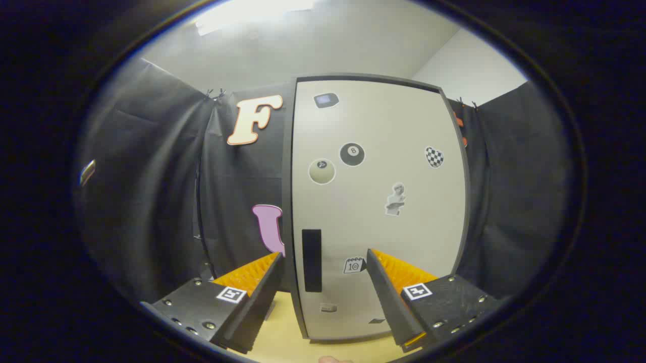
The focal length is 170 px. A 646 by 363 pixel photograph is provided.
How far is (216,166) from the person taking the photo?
0.646 metres

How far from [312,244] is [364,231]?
9.0 centimetres

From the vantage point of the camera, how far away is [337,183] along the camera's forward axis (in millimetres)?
271

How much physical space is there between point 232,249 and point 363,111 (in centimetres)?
77.5

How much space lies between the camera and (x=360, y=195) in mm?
269

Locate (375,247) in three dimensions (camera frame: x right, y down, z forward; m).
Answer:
(0.085, 0.119, 0.262)

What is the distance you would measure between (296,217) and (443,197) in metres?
0.282

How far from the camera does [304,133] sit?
0.915 ft

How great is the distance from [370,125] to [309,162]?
5.41 inches

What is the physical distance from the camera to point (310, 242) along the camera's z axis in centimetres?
26.6

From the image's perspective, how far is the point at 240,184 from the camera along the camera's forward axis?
658mm

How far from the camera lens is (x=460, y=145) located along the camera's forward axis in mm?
270

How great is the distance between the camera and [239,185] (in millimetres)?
657

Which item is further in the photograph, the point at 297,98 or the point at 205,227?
the point at 205,227

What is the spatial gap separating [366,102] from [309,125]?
129 millimetres

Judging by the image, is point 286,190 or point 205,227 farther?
point 205,227

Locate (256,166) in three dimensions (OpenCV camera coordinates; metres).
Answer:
(-0.306, -0.107, 0.673)

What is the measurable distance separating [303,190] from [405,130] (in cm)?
23.2

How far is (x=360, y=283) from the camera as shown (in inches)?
10.27

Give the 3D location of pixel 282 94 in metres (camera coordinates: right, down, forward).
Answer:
(-0.242, -0.586, 0.746)
